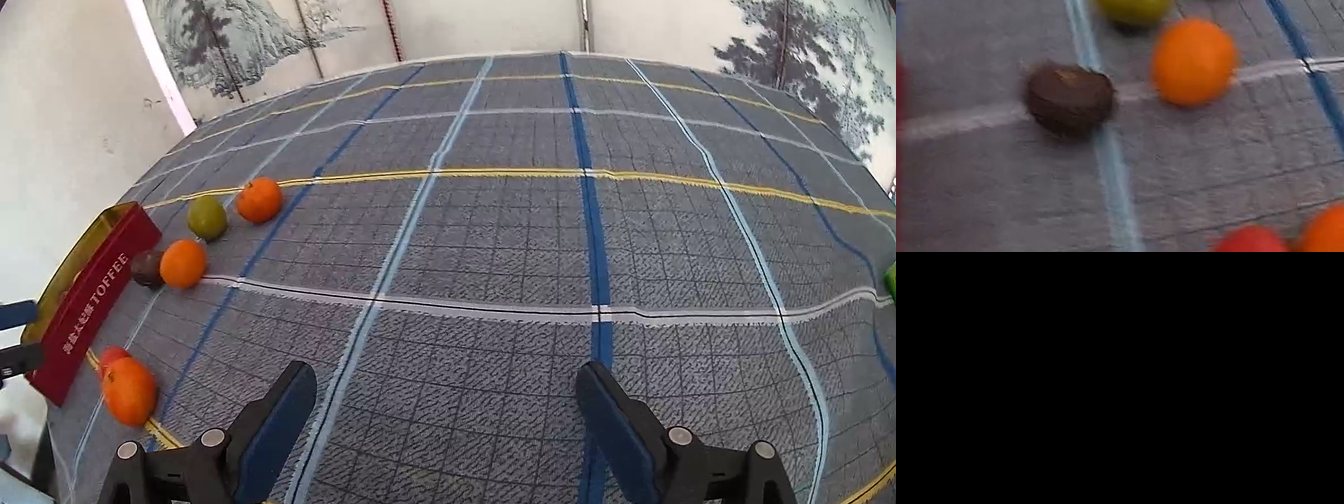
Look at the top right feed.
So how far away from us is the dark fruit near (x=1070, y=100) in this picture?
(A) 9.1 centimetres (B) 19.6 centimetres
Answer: (B)
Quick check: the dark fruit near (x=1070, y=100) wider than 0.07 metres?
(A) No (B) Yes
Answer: (A)
